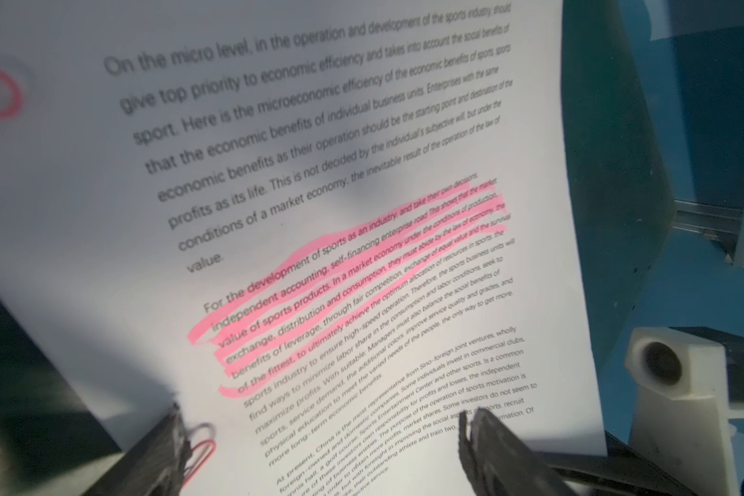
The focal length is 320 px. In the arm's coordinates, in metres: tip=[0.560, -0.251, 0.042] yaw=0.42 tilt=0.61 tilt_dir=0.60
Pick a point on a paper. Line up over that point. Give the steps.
Paper: pixel (258, 207)
Where the gripper would land: (287, 367)
Error right in the image ≈ -0.006 m
Error up in the image ≈ 0.057 m
Image right, in the arm's axes = (cos(yaw), sin(yaw)) = (cos(0.42), sin(0.42)) = (0.913, 0.408)
Image up, in the arm's axes = (-sin(yaw), cos(yaw)) = (-0.408, 0.913)
Move = error right · image right + error up · image up = -0.006 · (0.913, 0.408) + 0.057 · (-0.408, 0.913) = (-0.029, 0.050) m
Target = tip + move = (0.560, -0.251) + (-0.029, 0.050) = (0.531, -0.201) m
Length of the move = √((-0.029)² + 0.050²) = 0.058 m
Lined up before moving (within 0.02 m)? 0.058 ≥ 0.02, so no
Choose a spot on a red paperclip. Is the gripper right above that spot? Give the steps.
Red paperclip: pixel (8, 111)
Where the gripper would land: (287, 367)
Error right in the image ≈ -0.052 m
Error up in the image ≈ 0.081 m
Image right, in the arm's axes = (cos(yaw), sin(yaw)) = (cos(0.42), sin(0.42)) = (0.913, 0.408)
Image up, in the arm's axes = (-sin(yaw), cos(yaw)) = (-0.408, 0.913)
Move = error right · image right + error up · image up = -0.052 · (0.913, 0.408) + 0.081 · (-0.408, 0.913) = (-0.081, 0.053) m
Target = tip + move = (0.560, -0.251) + (-0.081, 0.053) = (0.479, -0.198) m
Length of the move = √((-0.081)² + 0.053²) = 0.097 m
Lined up (within 0.02 m)? 0.097 ≥ 0.02, so no
